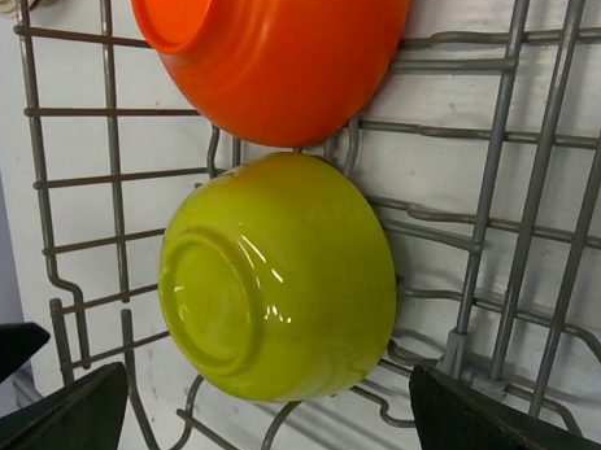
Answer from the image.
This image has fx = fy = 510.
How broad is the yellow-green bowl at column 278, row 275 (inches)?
around 3.9 in
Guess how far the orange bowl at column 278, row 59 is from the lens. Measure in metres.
around 0.166 m
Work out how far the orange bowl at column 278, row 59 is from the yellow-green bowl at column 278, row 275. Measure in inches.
around 2.8 in
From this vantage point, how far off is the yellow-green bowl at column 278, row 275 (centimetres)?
around 18.3 cm
